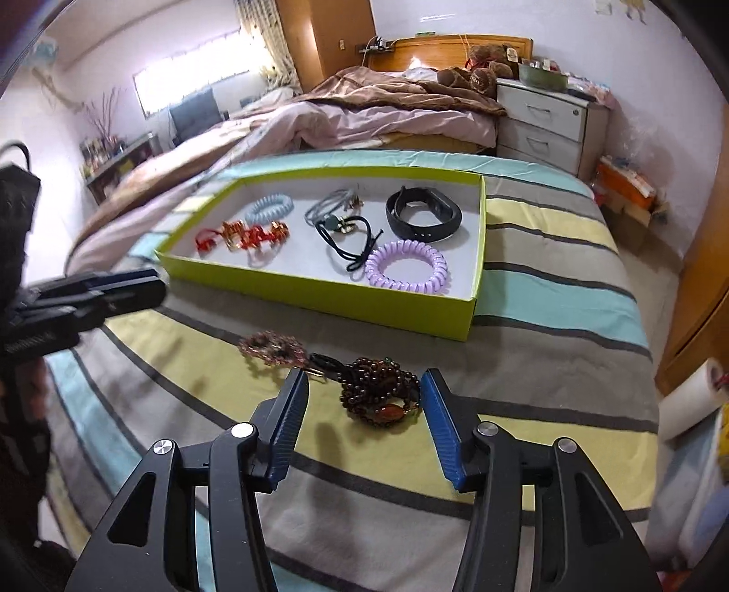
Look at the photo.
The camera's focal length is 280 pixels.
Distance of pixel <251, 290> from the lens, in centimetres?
approximately 18.8 cm

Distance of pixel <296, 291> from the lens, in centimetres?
approximately 16.5 cm

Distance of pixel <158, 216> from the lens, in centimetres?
approximately 53.9 cm

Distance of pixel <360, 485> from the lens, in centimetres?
approximately 10.7 cm

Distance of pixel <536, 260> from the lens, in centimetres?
approximately 17.6 cm

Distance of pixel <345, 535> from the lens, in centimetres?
approximately 9.1 cm

